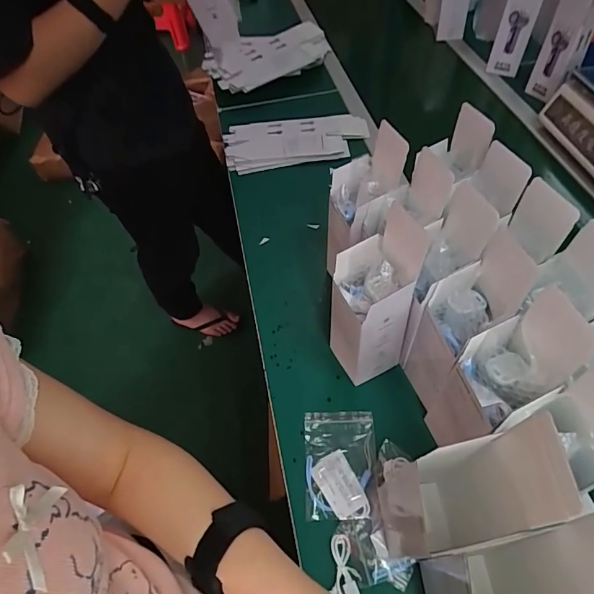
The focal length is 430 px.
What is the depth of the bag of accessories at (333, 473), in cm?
53.2
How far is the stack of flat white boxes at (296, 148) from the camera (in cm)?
93.8
